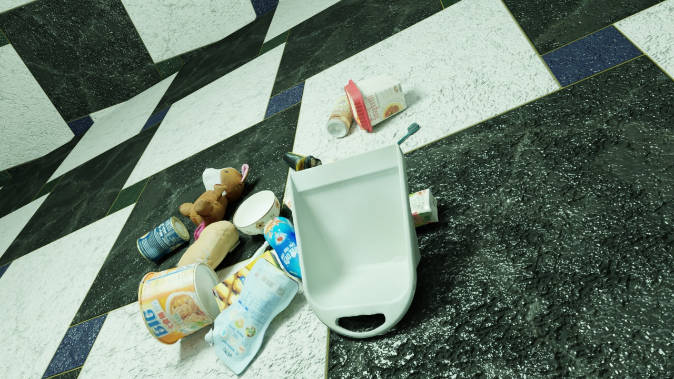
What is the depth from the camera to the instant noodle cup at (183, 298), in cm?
95.9
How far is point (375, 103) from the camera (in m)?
1.129
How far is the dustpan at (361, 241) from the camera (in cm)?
77.7
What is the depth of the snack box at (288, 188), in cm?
111.1
